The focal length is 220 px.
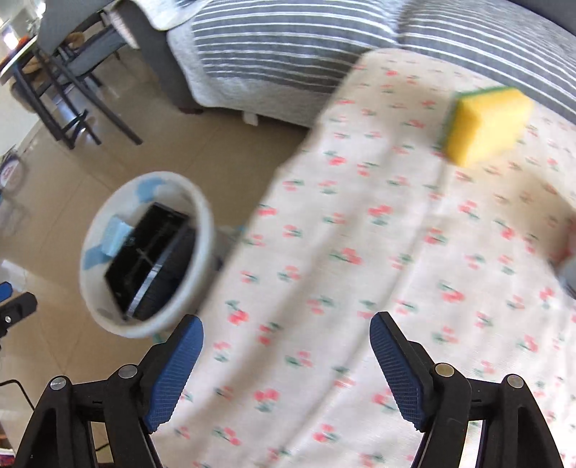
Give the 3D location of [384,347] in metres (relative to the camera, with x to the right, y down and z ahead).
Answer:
(0.039, 0.043, 0.091)

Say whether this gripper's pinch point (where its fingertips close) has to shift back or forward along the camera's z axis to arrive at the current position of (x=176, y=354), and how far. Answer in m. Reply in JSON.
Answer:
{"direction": "back", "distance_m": 0.050}

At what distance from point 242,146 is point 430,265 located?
28.77 inches

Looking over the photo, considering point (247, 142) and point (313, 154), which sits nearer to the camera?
point (313, 154)

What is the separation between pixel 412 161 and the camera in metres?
0.181

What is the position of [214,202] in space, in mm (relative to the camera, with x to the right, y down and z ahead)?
(-216, -111, 691)

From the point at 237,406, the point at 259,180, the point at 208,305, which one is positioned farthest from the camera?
the point at 259,180

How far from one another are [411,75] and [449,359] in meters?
0.282

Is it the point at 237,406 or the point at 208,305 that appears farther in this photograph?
the point at 208,305

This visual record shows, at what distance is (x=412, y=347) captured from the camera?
79 mm

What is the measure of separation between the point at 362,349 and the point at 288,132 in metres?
0.714

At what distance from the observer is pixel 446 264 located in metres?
0.150

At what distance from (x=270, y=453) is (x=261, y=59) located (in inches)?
24.60

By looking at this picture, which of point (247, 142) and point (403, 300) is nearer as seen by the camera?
point (403, 300)

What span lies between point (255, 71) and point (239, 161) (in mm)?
302

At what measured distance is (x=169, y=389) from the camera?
0.070 m

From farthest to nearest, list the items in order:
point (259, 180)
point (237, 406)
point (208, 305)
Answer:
1. point (259, 180)
2. point (208, 305)
3. point (237, 406)

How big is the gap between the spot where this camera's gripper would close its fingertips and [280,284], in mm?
44

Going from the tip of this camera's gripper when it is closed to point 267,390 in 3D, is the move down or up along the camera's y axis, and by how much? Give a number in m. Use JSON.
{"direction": "down", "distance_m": 0.061}

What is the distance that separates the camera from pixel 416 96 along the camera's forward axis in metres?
0.203

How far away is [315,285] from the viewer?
0.551ft

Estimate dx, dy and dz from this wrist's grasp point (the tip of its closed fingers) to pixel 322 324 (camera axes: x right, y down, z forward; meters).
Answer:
(0.020, 0.018, 0.027)

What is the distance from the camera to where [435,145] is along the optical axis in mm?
181

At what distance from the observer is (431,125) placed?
0.617 feet

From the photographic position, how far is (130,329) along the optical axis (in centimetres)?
19.7

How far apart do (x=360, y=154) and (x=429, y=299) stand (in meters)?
0.126

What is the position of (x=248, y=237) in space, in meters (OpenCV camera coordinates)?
(-0.032, -0.003, 0.190)
